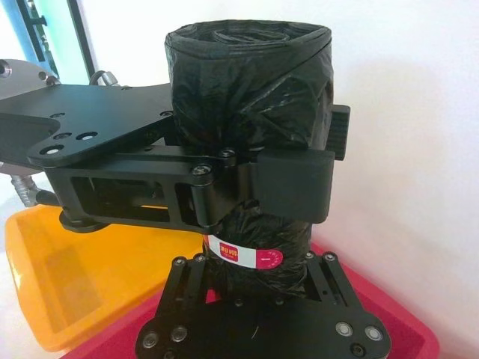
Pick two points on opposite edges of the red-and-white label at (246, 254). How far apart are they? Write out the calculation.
True size ≈ 3.0 cm
Edge pixels: (209, 247), (280, 262)
Size in pixels = √((280 − 209)² + (262 − 247)²) = 73 px
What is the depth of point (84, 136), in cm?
8.8
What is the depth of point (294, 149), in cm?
8.6
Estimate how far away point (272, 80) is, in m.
0.077
